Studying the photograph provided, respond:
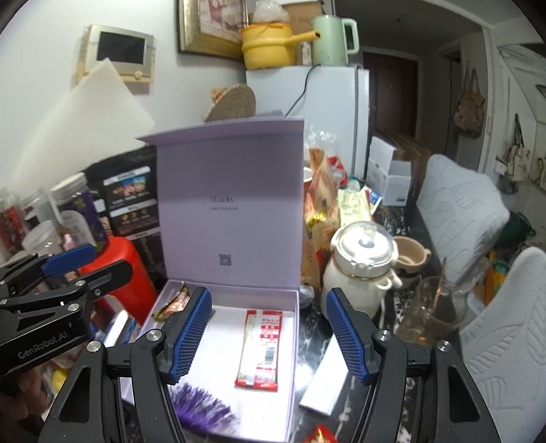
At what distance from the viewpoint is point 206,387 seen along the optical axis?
0.763 feet

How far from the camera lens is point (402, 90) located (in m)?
2.625

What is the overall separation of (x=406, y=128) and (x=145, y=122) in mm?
3769

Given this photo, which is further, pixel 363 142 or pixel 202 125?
pixel 363 142

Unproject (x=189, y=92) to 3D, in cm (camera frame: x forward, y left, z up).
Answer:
(62.4, 28.0, 44.5)

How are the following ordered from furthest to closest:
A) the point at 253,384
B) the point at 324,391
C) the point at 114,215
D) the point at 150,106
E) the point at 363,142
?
the point at 363,142 → the point at 150,106 → the point at 114,215 → the point at 253,384 → the point at 324,391

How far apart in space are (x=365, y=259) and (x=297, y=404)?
0.209 metres

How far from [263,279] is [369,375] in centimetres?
27.1

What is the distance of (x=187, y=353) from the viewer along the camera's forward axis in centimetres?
7.5

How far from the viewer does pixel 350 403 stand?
20.7cm

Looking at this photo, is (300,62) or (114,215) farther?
(300,62)

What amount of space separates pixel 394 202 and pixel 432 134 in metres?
2.864

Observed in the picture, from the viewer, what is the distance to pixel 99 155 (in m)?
0.355

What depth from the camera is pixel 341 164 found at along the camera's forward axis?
662 millimetres

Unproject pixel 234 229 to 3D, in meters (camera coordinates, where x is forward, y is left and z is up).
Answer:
(0.312, 0.055, -0.012)

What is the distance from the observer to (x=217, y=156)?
294mm

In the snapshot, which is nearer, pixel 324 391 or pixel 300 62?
pixel 324 391

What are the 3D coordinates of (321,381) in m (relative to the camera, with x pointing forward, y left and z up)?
(0.227, -0.064, -0.205)

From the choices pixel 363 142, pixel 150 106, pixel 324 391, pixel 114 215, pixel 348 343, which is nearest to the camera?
pixel 348 343

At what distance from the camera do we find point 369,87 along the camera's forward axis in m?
0.693

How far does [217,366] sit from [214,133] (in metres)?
0.327

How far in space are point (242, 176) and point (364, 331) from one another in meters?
0.255

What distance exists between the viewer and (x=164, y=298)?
31.9 cm
